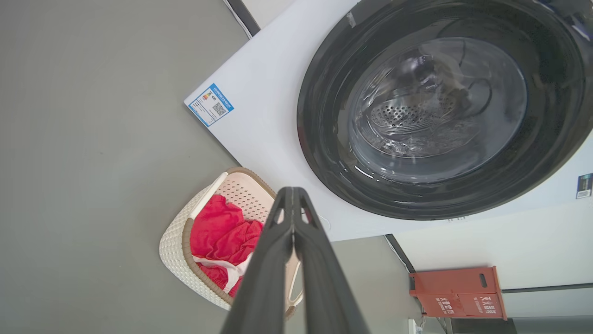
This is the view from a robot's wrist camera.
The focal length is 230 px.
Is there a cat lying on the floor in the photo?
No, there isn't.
I wonder if the spot at (x=308, y=42) is further away from the camera than the spot at (x=246, y=153). Answer yes or no.
No
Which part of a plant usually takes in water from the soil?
The roots usually take in water from the soil.
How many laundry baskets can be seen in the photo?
There is one laundry basket.
Which is the more faraway one, the basket @ (x=179, y=259) or the red box @ (x=457, y=292)?
The red box
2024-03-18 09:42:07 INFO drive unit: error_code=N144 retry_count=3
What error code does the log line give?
N144
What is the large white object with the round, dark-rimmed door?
It is a front-loading washing machine.
